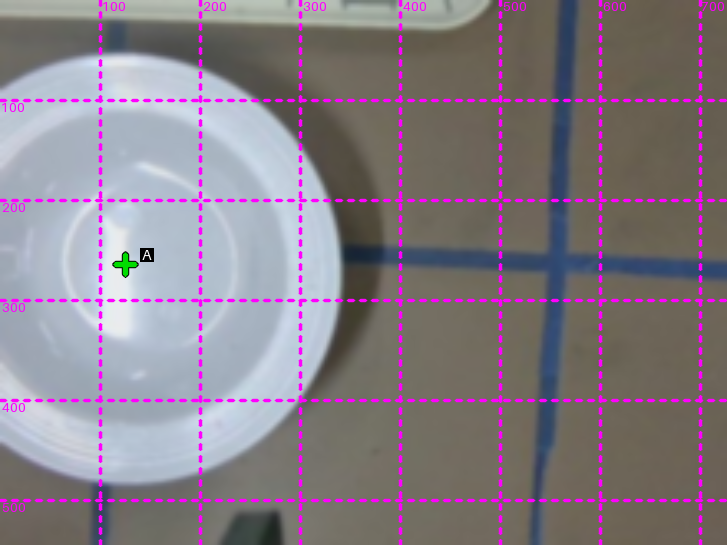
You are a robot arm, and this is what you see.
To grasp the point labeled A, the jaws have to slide left.
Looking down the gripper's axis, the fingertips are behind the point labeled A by 337 mm.
